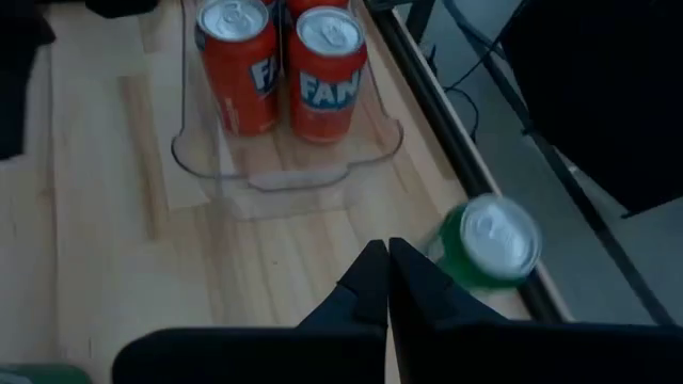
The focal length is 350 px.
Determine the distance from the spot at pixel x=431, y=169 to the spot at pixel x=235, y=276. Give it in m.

It's about 0.231 m.

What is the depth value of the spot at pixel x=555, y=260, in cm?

Roughly 130.2 cm.

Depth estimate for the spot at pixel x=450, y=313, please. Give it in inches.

Maybe 2.4 in.

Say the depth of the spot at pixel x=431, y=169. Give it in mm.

The spot at pixel x=431, y=169 sits about 381 mm away.

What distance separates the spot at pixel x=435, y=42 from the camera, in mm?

Close to 1719 mm.

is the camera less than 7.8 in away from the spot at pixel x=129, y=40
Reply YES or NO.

NO

